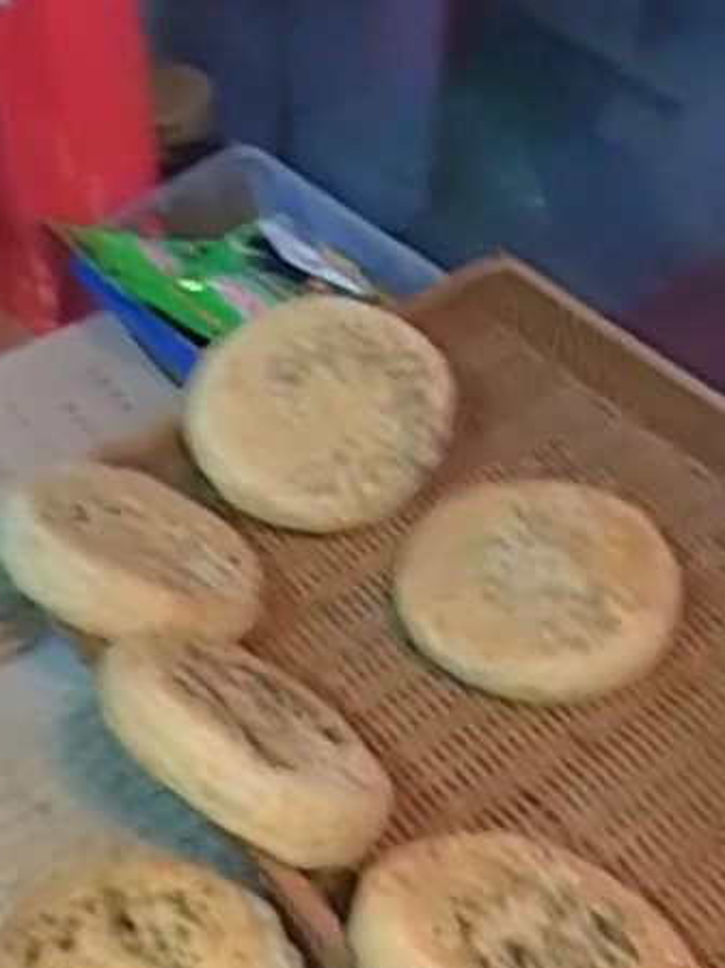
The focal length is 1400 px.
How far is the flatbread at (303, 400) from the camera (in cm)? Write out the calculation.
Edge pixels: (181, 418), (455, 418)
Physical span ≈ 13.0 cm
Apparent span = 455 - 181 = 274 px
Distance = focal length × physical span / apparent span = 1400 × 13.0 / 274 = 66.4 cm
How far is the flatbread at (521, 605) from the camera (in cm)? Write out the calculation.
Edge pixels: (392, 592), (684, 592)
Physical span ≈ 12.6 cm
Apparent span = 684 - 392 = 292 px
Distance = focal length × physical span / apparent span = 1400 × 12.6 / 292 = 60.4 cm
